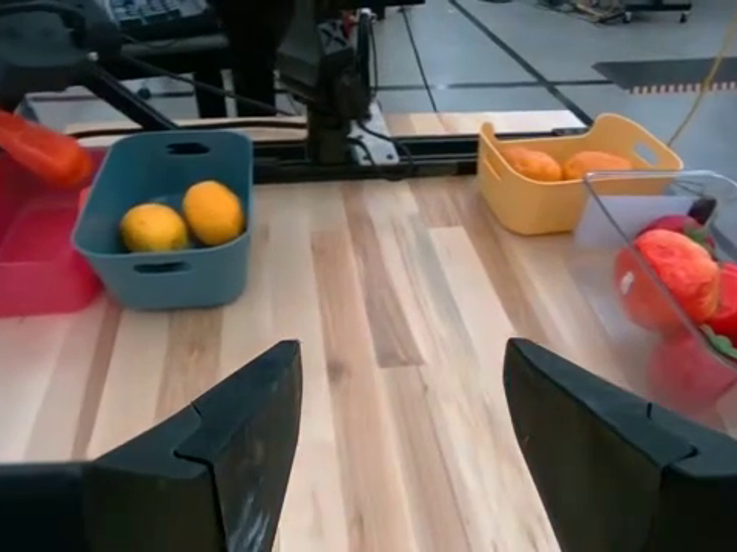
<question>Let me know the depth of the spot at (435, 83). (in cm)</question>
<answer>314 centimetres</answer>
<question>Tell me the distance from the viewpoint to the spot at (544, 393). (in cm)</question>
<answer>9 centimetres</answer>
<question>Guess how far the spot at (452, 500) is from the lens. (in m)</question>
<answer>0.34 metres</answer>
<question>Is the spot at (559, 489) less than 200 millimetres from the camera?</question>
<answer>yes</answer>
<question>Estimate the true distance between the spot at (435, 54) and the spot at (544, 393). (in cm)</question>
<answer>381 centimetres</answer>
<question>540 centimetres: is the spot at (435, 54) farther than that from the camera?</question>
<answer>no</answer>
